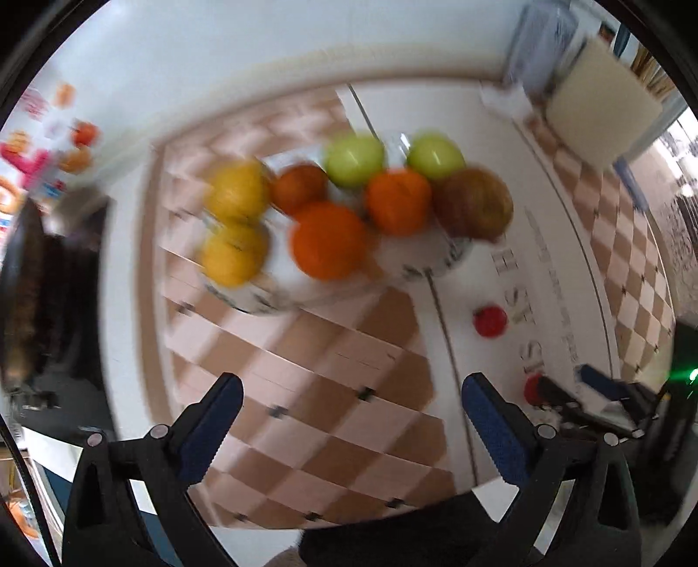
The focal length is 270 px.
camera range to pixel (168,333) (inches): 9.7
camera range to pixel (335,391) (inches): 9.2
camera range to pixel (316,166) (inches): 8.7
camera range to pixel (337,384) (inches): 9.2
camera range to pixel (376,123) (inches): 11.3
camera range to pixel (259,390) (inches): 9.2
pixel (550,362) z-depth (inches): 9.0
